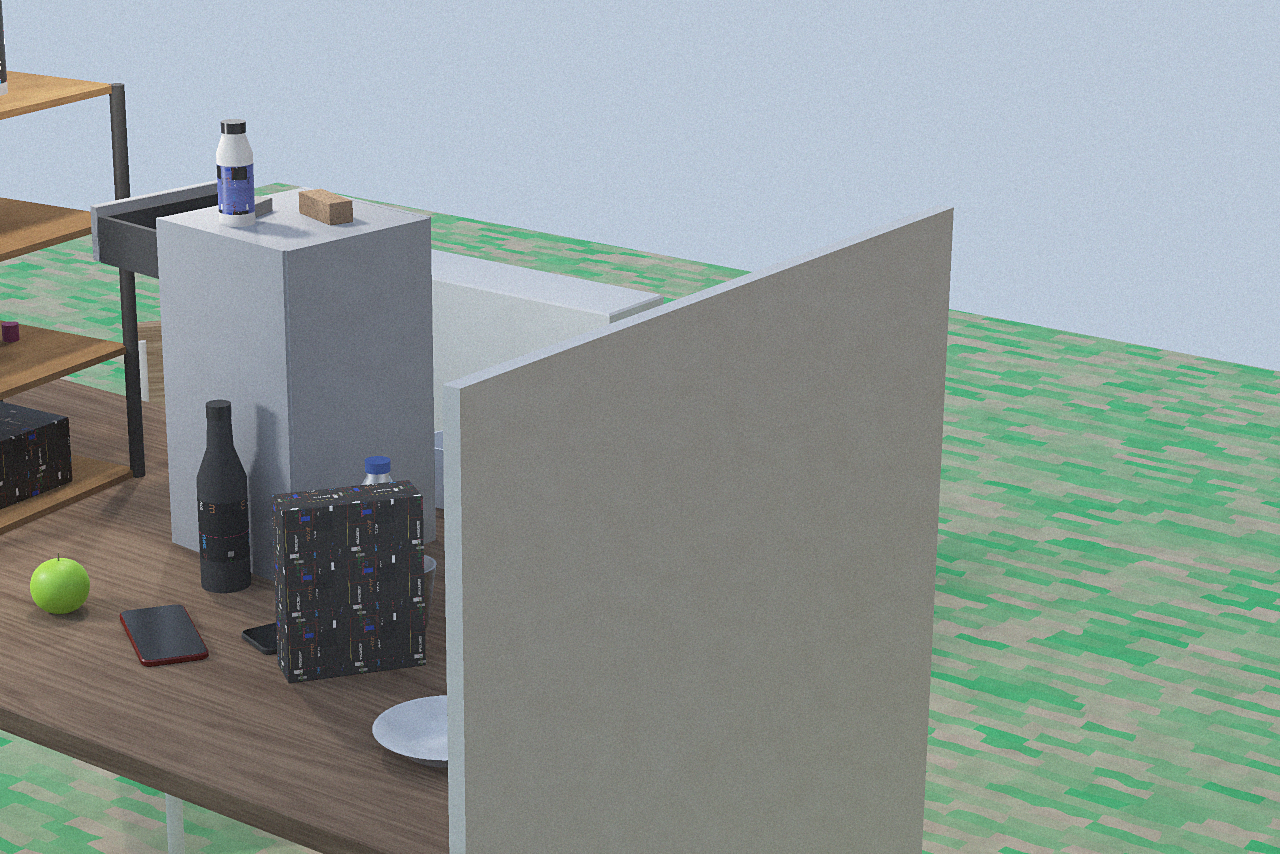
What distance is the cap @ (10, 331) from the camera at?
11.2 feet

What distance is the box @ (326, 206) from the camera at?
10.1 feet

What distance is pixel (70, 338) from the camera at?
11.3 feet

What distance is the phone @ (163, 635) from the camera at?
9.6 feet

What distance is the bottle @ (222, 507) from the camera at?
10.0 feet

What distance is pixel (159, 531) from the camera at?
10.7 feet

